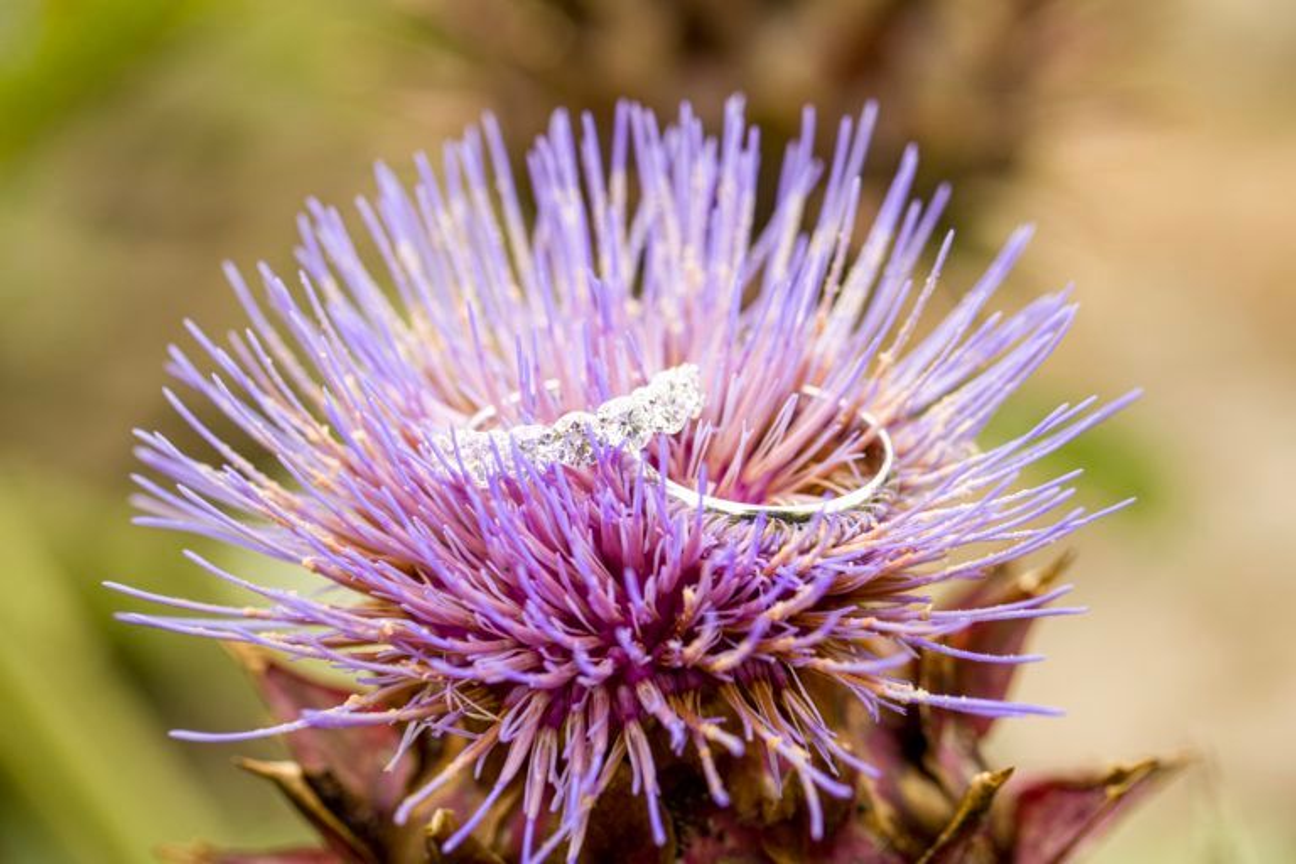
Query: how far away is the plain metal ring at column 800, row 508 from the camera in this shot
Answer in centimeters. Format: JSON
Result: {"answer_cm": 17.3}
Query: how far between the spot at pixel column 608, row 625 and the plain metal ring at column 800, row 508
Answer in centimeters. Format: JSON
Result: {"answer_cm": 1.7}
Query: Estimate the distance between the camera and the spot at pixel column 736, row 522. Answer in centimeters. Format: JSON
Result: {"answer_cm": 17.4}
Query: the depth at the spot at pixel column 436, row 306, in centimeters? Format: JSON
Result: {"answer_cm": 20.4}
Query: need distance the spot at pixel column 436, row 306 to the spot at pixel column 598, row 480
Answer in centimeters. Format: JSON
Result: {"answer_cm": 3.5}
